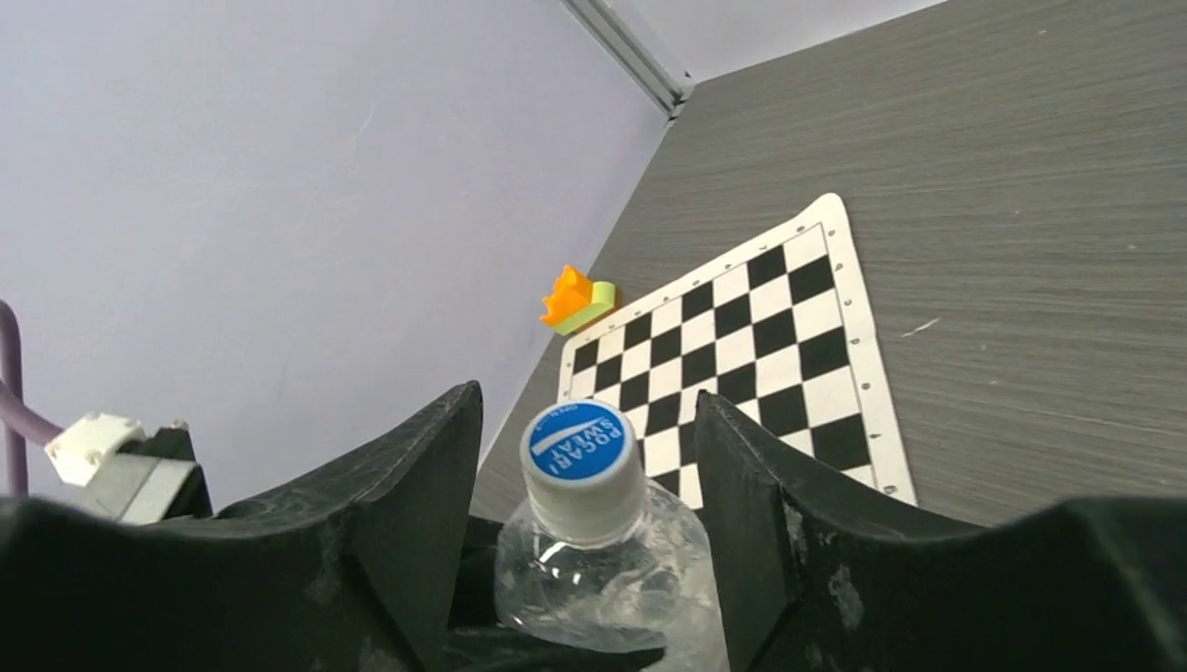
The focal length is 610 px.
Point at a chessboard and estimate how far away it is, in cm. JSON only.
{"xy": [752, 332], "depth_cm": 49.6}
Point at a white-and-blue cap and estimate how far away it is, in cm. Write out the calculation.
Position in the image: (578, 451)
Edges: (566, 402), (599, 542)
Span in pixels = √((599 − 566)² + (542 − 402)²) = 144 px
Real span ≈ 3.7 cm
Depth = focal length × real span / span in pixels = 610 × 3.7 / 144 = 15.7 cm
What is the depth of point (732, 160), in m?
0.650
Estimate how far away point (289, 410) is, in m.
0.655
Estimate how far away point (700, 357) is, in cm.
52.4
